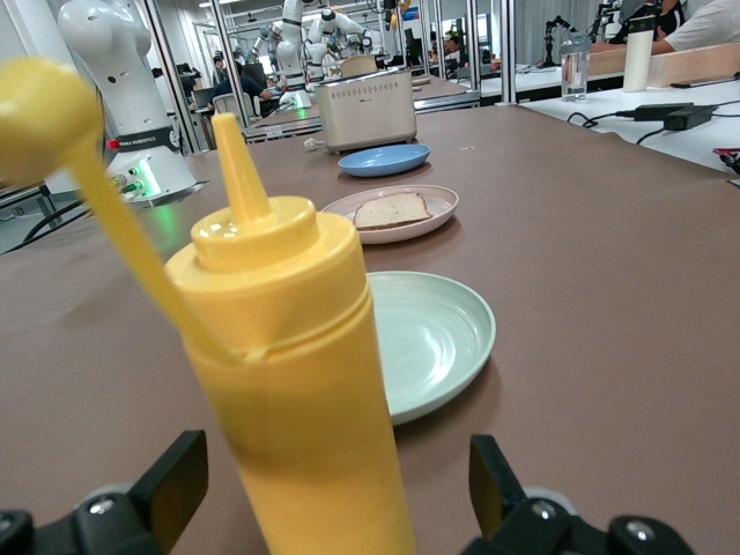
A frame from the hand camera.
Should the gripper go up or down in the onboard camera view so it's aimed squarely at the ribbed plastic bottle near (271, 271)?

I'd say up.

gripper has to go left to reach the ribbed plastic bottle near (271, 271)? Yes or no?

yes

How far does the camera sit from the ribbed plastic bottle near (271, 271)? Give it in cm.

Around 11.8 cm.

